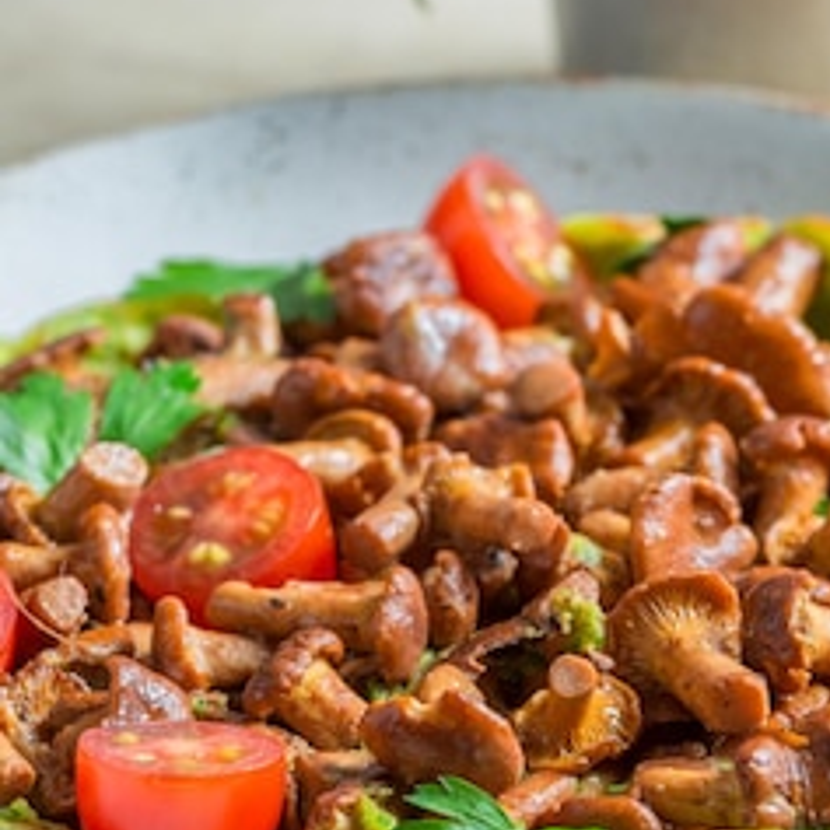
Seen from the camera, which is farther off, the spot at (159,446) or the spot at (344,22)? Answer in a sentence. Of the spot at (159,446) and the spot at (344,22), the one farther from the camera is the spot at (344,22).
How far is the sliced cherry tomato located at (180,800) from where the picture was taken? A rough figure will do. Answer in a sentence. The sliced cherry tomato located at (180,800) lies at roughly 61 cm from the camera.
How far is the spot at (159,446) from the sliced cherry tomato located at (180,800)? A rough figure will do. Answer in a sentence. The distance from the spot at (159,446) to the sliced cherry tomato located at (180,800) is 9 cm.
The spot at (243,705) — depth? A rough figure will do. Answer in a sentence. In camera coordinates, the spot at (243,705) has a depth of 64 cm.
